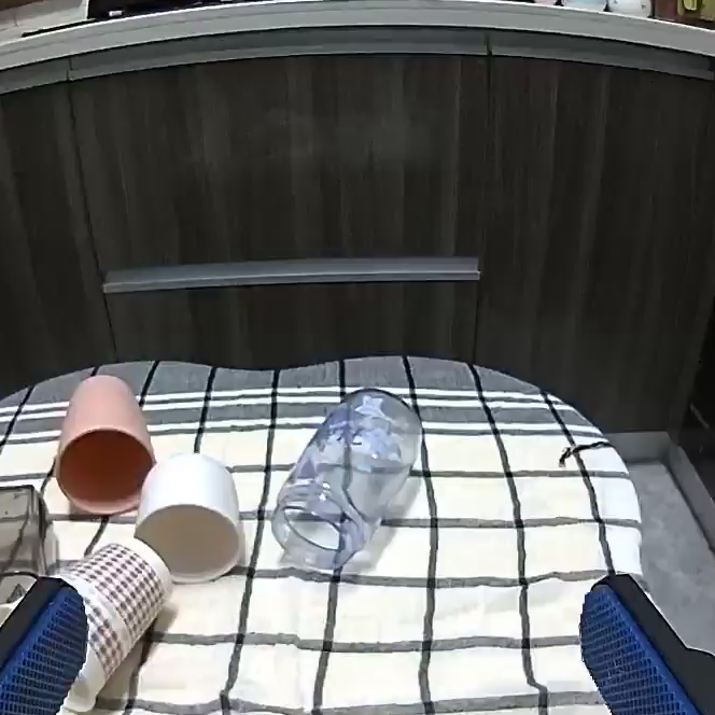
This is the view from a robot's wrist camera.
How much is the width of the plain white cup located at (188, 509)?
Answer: 6.4cm
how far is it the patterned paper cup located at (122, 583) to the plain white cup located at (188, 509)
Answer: 6.1cm
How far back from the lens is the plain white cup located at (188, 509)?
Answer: 38.8cm
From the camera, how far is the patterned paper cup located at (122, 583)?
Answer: 35.2cm
